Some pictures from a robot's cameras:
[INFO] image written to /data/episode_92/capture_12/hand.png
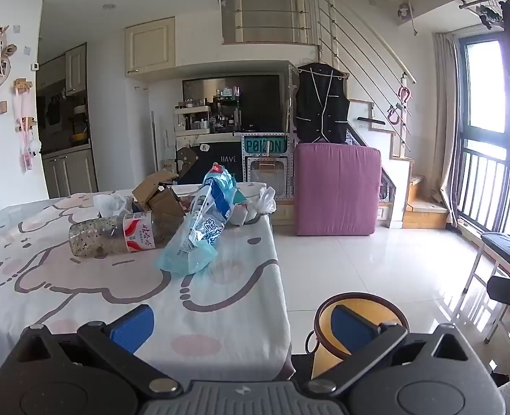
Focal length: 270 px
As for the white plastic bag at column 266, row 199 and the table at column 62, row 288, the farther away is the white plastic bag.
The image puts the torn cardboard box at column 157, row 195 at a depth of 1.6ft.
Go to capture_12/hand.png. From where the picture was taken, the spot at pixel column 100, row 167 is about 7.9ft away.
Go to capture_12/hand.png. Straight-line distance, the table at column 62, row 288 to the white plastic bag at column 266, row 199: 1.3ft.
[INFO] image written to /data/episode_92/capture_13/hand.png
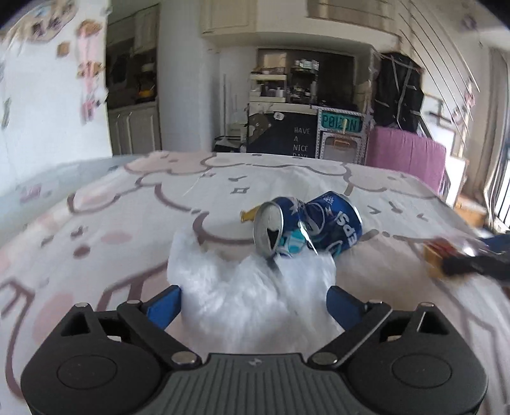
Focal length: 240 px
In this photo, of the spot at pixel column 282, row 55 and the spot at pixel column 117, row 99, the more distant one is the spot at pixel column 117, row 99.
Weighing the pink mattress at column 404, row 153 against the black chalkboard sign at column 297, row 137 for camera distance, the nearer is the pink mattress.
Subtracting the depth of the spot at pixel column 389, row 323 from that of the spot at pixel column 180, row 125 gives 6.5ft.
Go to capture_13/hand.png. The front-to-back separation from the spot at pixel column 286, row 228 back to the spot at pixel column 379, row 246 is 0.2ft.
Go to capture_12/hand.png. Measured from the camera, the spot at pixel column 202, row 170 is 8.1ft away.
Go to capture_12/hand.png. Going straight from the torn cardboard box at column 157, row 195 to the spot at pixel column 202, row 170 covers 6.7ft.
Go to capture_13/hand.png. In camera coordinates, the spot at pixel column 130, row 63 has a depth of 7.1ft.
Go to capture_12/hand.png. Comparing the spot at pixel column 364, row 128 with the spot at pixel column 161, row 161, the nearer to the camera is the spot at pixel column 364, row 128.
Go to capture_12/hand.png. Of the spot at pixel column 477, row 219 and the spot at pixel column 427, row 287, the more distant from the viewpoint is the spot at pixel column 477, row 219.
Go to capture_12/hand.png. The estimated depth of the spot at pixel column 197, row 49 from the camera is 6.7ft.
